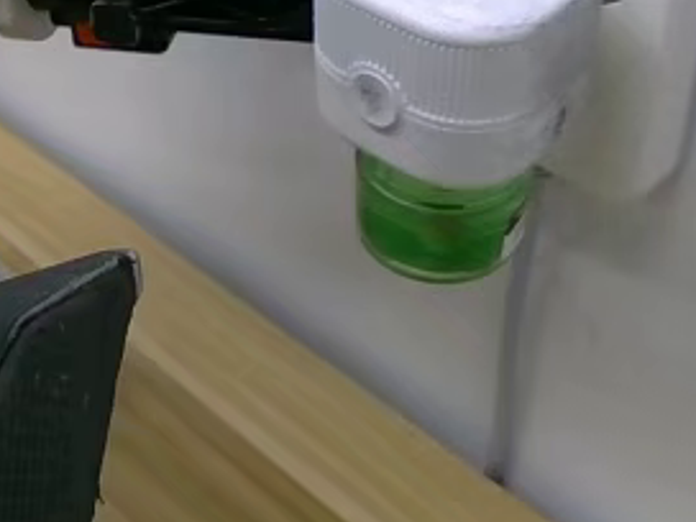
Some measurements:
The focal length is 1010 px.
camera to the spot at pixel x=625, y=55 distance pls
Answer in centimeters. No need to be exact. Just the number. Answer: 24
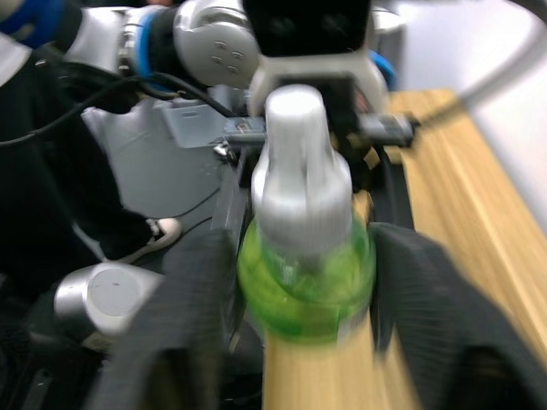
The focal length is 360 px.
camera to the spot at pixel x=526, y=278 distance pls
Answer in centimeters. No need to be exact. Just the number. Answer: 33
